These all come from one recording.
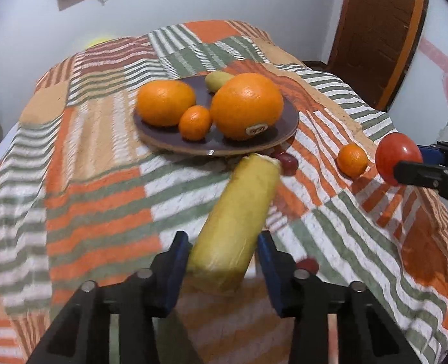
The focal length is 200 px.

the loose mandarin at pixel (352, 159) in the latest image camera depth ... 6.9 inches
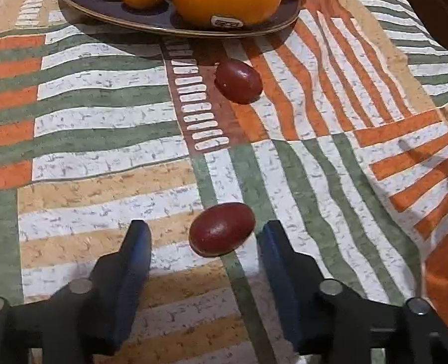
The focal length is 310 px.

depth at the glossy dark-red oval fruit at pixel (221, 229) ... 4.7 inches
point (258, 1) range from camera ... 5.7 inches
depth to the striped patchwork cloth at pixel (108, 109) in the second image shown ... 5.8 inches
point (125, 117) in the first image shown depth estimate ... 8.9 inches
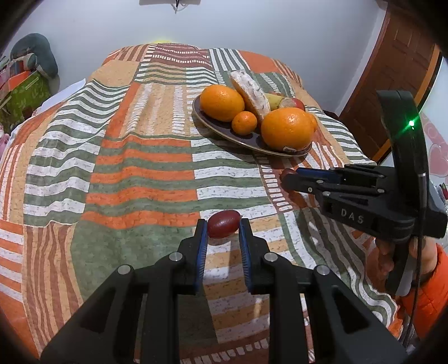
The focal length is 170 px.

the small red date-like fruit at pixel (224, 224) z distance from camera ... 4.7 inches
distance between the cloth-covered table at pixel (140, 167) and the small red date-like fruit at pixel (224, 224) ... 4.1 inches
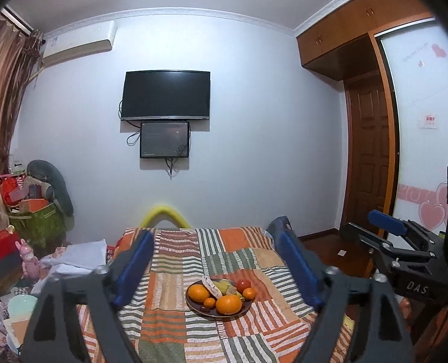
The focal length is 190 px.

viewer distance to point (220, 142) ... 62.2 inches
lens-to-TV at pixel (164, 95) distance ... 52.2 inches
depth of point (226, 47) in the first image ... 14.0 inches
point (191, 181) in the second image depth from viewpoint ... 5.5 inches
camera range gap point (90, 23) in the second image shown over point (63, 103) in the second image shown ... 1.1 inches
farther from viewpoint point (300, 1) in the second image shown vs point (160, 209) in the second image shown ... Point (300, 1) in the second image shown
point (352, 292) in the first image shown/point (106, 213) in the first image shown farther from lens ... Point (106, 213) in the first image shown
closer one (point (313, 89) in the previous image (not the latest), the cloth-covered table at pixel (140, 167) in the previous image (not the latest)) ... The cloth-covered table at pixel (140, 167) in the previous image (not the latest)
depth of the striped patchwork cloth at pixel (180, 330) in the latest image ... 13.4 inches
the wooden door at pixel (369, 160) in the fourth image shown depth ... 64.0 inches
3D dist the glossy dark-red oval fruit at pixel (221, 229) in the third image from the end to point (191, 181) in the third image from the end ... 1.2 inches
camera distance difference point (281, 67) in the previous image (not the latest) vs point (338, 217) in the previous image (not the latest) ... 14.8 inches
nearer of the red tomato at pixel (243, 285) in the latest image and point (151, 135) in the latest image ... The red tomato at pixel (243, 285) in the latest image
